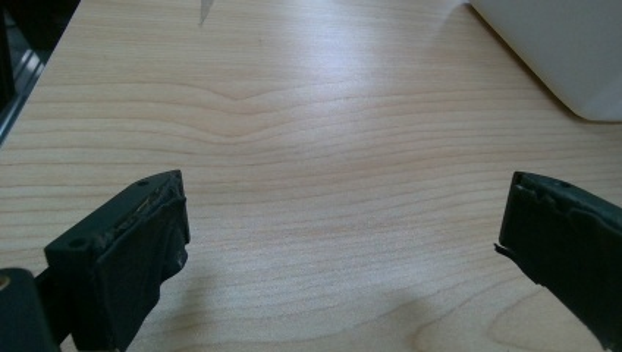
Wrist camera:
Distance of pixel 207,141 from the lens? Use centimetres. About 14.4 cm.
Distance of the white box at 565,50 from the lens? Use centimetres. About 18.1 cm.
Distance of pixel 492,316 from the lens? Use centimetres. About 11.4 cm.
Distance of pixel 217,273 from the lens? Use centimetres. About 11.0 cm.
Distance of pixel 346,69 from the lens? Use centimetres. About 18.9 cm.
